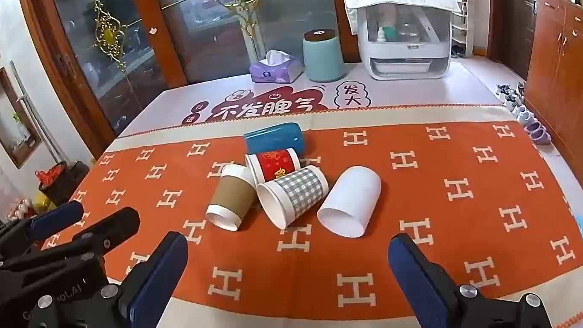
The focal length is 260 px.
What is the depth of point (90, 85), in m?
1.059
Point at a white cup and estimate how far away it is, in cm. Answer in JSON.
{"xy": [346, 211], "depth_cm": 31.5}
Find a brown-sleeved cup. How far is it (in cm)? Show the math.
Location: (232, 199)
Opposite edges: (221, 227), (245, 166)
Apparent size = √((245 - 221)² + (227 - 166)²) = 66 px
True size ≈ 10.4 cm
Depth = focal length × true size / apparent size = 260 × 10.4 / 66 = 41.0 cm
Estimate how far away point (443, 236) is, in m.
0.312
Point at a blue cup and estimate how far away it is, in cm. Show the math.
Location: (284, 136)
Opposite edges: (244, 139), (303, 139)
Apparent size = 303 - 244 = 59 px
True size ≈ 10.5 cm
Depth = focal length × true size / apparent size = 260 × 10.5 / 59 = 46.3 cm
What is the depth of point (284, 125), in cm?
48.2
